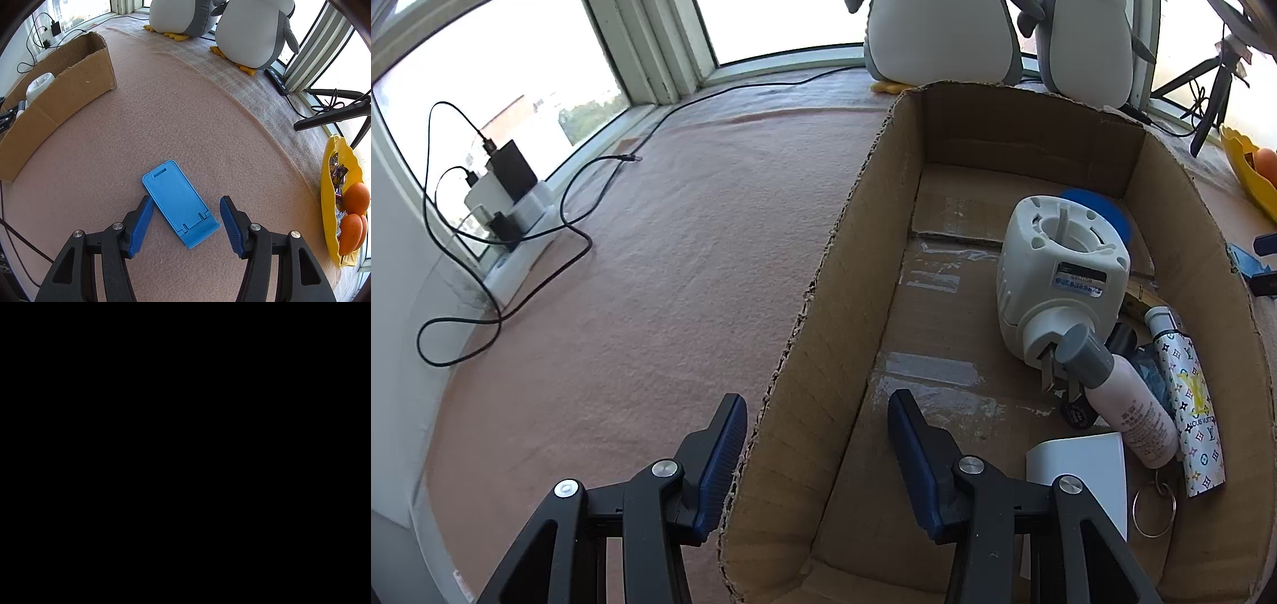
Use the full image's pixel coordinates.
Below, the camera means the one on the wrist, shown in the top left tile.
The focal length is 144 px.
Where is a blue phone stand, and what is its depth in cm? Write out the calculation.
Pixel: (179, 202)
Edges: (163, 215), (196, 191)
Apparent size = √((196 - 163)² + (215 - 191)²) = 41 px
Physical size ≈ 3.6 cm
Distance from the camera = focal length · physical size / apparent size = 144 · 3.6 / 41 = 12.6 cm
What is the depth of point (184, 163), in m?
0.139
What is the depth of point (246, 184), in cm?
14.0
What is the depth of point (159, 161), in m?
0.137
